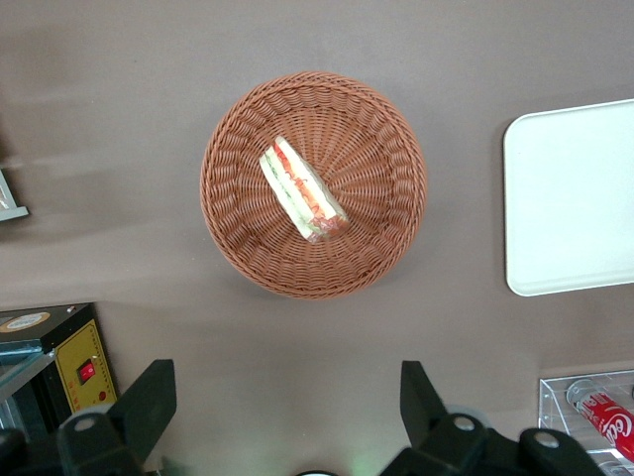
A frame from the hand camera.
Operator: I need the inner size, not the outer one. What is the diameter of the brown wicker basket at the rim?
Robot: 10.7 inches
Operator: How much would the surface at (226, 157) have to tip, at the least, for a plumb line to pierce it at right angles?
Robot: 62°
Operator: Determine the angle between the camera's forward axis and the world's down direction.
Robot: 14°
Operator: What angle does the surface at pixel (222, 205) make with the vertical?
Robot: 30°
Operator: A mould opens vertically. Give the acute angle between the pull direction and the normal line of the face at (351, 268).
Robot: 49°
